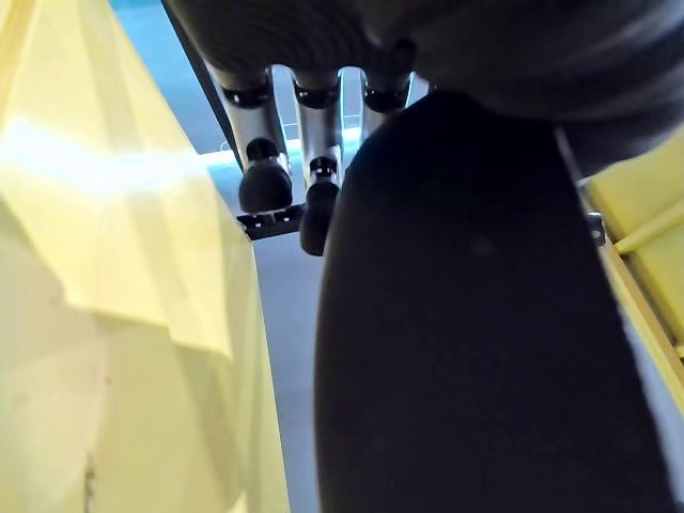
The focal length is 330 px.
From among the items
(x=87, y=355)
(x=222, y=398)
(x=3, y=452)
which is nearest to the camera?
(x=3, y=452)

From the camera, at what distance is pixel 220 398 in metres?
0.307

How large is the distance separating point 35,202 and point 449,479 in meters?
0.195

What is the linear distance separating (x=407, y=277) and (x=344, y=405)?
0.026 meters

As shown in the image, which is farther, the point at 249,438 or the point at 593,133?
the point at 249,438

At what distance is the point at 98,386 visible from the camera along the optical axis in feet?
0.534

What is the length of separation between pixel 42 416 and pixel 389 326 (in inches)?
5.84

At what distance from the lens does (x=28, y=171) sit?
0.149m

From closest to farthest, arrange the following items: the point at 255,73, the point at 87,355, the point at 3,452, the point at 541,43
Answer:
the point at 541,43
the point at 255,73
the point at 3,452
the point at 87,355

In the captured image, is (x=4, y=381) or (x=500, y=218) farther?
(x=4, y=381)

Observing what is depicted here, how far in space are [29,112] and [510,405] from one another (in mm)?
224

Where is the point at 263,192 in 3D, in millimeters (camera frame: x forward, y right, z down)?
(126, -32, -31)

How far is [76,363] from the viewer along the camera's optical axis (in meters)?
0.151

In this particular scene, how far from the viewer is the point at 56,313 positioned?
0.484 ft

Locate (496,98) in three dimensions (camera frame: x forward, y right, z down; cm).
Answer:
(5.5, 2.4, -2.9)

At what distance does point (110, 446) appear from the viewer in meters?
0.160

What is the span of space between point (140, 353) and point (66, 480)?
8.1 centimetres

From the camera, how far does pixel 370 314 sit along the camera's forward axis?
0.063 metres

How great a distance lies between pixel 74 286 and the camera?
0.163m

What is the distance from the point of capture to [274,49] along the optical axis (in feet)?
0.205

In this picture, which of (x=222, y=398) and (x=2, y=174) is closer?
(x=2, y=174)

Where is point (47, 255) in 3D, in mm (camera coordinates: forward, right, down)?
(150, -135, -9)
